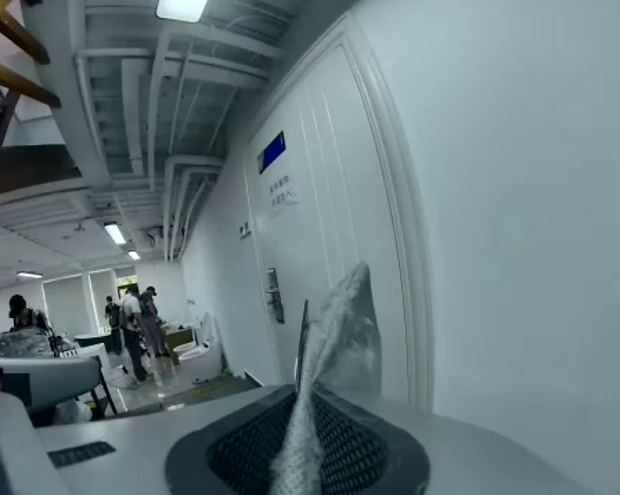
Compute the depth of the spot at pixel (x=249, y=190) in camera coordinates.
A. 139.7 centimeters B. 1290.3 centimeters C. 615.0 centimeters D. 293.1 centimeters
A. 139.7 centimeters
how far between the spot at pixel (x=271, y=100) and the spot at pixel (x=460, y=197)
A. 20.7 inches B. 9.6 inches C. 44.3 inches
C. 44.3 inches
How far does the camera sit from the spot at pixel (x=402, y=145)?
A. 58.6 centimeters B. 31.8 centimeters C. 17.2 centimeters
A. 58.6 centimeters
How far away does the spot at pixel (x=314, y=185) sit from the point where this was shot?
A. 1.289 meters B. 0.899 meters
B. 0.899 meters
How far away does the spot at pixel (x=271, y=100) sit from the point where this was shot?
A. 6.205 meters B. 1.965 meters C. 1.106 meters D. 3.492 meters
C. 1.106 meters
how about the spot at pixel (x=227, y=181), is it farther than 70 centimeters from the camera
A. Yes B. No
A. Yes
